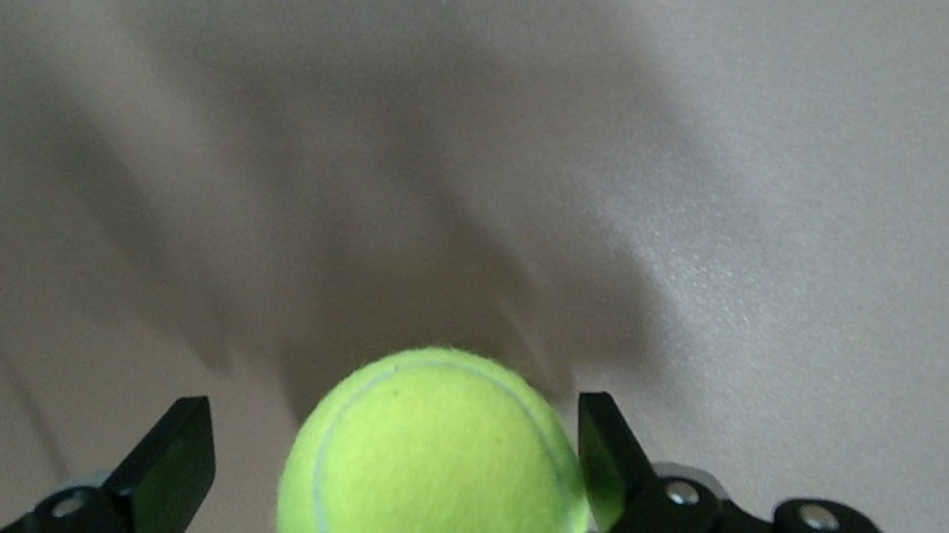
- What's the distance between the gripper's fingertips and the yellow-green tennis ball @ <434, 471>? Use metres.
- about 0.037 m
